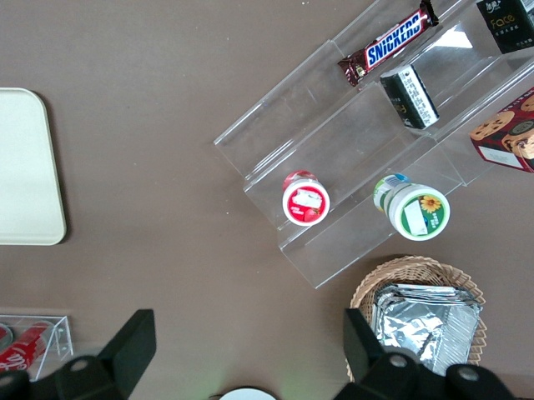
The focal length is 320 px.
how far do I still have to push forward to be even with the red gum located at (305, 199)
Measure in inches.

8.7in

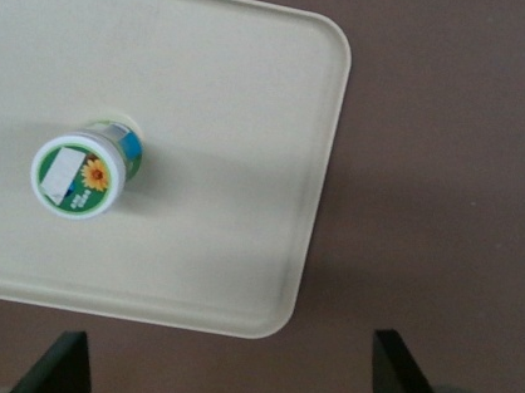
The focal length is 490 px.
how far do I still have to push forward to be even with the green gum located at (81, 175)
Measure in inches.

5.7in

